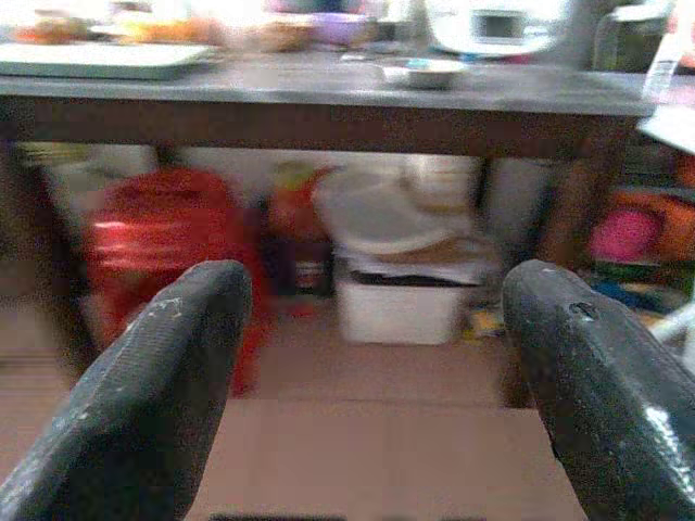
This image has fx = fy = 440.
<question>8 inches — is point (231, 292) closer than that to the camera? Write 1 for yes and 0 for no.</question>
<answer>1</answer>
<question>2 inches — is point (198, 319) closer than that to the camera? Write 1 for yes and 0 for no.</question>
<answer>0</answer>
<question>1.1 inches — is point (623, 495) closer than that to the camera? Write 1 for yes and 0 for no.</question>
<answer>0</answer>
<question>4 inches — is point (593, 373) closer than that to the camera? Write 1 for yes and 0 for no.</question>
<answer>1</answer>
